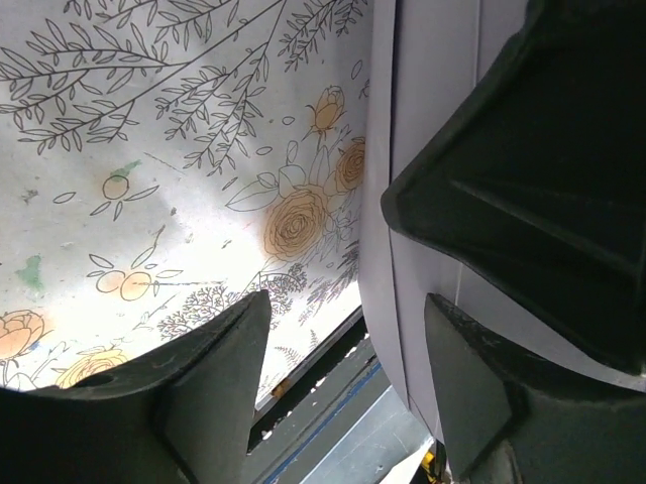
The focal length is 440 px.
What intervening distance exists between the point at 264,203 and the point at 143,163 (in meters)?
0.057

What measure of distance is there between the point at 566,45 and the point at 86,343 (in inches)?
6.83

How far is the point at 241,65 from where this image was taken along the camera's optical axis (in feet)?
0.493

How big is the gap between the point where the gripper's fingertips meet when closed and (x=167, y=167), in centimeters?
7.6

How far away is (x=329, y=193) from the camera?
0.217m

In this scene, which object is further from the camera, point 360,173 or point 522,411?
point 360,173

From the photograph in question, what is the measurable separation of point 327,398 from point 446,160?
28.3 cm

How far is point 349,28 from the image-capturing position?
173mm

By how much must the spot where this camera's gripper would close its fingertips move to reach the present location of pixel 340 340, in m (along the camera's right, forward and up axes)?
(0.005, 0.164, -0.051)

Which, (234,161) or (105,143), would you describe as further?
(234,161)

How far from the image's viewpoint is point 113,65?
12.4 cm

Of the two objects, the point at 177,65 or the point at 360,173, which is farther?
the point at 360,173

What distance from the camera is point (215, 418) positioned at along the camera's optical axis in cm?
9.0

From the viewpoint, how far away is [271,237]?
0.204 meters

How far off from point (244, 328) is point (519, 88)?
0.084 metres

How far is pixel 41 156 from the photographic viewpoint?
0.124m

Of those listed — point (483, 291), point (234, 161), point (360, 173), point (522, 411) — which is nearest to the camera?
point (522, 411)

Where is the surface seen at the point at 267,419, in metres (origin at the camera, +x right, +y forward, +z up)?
(-0.038, 0.307, -0.126)

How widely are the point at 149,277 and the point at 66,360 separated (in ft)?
0.135

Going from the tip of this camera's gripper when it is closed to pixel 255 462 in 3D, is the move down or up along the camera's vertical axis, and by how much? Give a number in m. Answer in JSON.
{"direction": "down", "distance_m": 0.138}

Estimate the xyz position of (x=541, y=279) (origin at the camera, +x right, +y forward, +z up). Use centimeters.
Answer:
(4.9, 9.4, -0.8)

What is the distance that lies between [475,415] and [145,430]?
0.201 ft

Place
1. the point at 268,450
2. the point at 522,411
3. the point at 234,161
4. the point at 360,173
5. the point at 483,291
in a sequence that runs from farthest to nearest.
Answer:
the point at 268,450 → the point at 360,173 → the point at 234,161 → the point at 483,291 → the point at 522,411

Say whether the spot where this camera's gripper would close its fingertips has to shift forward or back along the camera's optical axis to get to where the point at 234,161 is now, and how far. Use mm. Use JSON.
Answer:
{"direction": "forward", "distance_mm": 20}

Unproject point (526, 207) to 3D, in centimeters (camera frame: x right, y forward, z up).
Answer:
(4.2, 8.6, 0.7)

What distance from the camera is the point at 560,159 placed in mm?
78

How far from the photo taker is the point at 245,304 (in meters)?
0.132
